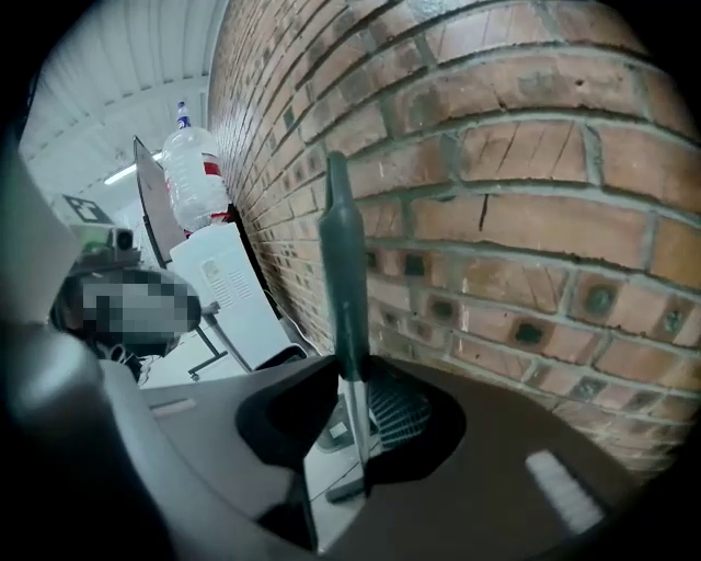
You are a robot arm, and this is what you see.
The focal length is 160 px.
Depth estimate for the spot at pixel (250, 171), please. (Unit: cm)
53 cm or so.
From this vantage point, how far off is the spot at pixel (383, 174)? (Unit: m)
0.18 m from the camera.
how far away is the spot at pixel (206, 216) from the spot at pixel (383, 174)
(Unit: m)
That's roughly 0.71 m.
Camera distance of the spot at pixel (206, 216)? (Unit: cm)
About 51 cm.
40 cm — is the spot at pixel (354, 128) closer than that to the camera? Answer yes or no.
Yes.
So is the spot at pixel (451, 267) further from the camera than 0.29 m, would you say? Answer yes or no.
No.
